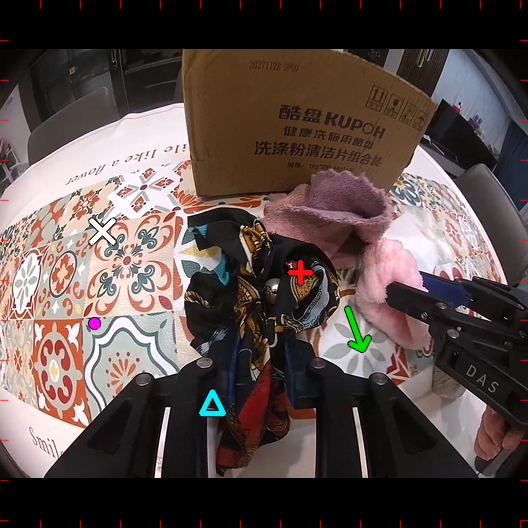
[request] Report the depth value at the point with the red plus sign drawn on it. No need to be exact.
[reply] 5 in
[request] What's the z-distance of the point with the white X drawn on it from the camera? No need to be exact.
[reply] 6 in
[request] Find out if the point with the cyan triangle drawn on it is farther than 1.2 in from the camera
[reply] yes
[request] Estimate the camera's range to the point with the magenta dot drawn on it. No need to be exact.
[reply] 5 in
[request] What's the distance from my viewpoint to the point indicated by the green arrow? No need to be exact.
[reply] 5 in
